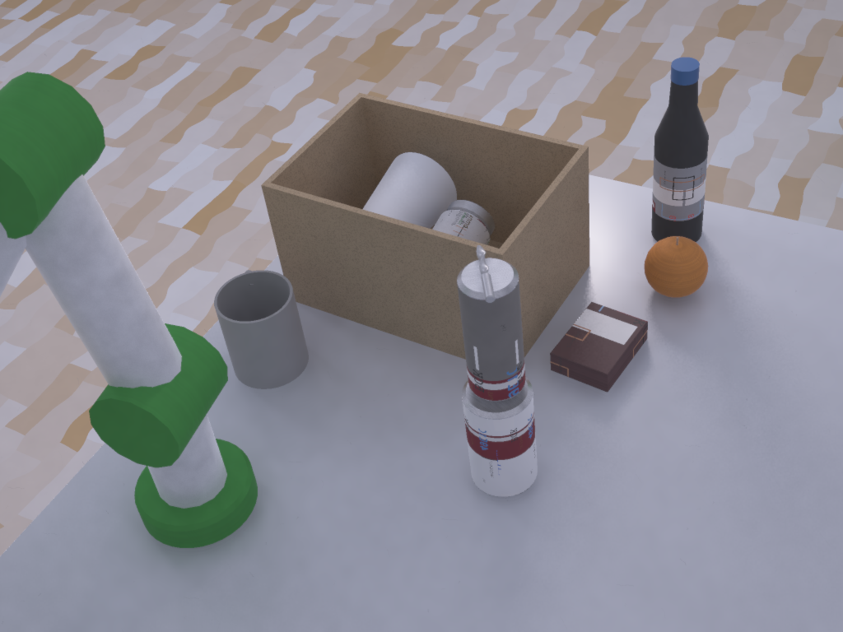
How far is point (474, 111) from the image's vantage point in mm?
2965

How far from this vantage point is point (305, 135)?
296.8 centimetres

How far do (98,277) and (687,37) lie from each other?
2.484 metres

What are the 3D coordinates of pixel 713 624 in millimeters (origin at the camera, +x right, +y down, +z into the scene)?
(254, 269, 1014)

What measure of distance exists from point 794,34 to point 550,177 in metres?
2.037

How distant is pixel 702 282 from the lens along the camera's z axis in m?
1.299

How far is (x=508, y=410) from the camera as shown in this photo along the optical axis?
1059mm

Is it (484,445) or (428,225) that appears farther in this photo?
(428,225)

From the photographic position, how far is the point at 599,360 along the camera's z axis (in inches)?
48.20

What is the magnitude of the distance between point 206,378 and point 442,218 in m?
0.367

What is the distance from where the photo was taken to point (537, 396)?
4.049ft

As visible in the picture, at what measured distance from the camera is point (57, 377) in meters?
2.401

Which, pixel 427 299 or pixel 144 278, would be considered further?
pixel 144 278

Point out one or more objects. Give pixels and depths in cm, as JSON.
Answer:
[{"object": "box", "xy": [598, 346], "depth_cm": 124.0}, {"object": "bottle", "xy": [680, 159], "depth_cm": 130.1}]

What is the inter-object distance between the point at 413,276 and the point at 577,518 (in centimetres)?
31.1

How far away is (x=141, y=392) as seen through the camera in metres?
1.014

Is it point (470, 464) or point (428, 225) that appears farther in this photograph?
point (428, 225)

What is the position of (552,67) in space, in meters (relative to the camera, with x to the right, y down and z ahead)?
(0.348, -0.657, 3.078)
